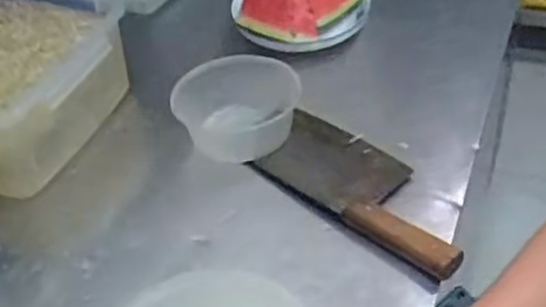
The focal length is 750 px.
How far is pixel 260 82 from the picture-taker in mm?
924

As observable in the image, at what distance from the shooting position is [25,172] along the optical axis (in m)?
0.847

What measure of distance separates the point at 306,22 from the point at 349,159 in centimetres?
25.2

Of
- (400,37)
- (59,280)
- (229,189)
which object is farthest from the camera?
(400,37)

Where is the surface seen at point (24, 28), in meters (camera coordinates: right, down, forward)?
(-0.309, -0.155, 0.937)

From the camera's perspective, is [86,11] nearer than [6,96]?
No

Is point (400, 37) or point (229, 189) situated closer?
point (229, 189)

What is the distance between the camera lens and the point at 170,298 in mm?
618

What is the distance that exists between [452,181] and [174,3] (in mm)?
546

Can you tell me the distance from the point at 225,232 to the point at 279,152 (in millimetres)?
119

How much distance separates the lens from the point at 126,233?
2.614 feet

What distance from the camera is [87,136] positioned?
2.967ft

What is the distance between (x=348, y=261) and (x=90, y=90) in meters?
0.387

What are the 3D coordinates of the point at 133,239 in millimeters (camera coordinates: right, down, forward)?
(-146, 90, 788)

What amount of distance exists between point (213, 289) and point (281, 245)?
0.472 ft

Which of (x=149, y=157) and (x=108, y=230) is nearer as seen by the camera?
(x=108, y=230)

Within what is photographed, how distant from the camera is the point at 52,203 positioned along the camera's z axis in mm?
828

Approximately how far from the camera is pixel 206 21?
1.175 metres

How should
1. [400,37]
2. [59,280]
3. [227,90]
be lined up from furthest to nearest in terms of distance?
[400,37] → [227,90] → [59,280]

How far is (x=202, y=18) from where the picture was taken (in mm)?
1171

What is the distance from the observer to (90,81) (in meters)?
0.903

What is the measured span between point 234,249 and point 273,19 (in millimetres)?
355

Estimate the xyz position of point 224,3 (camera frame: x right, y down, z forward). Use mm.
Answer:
(-76, -236, 1183)
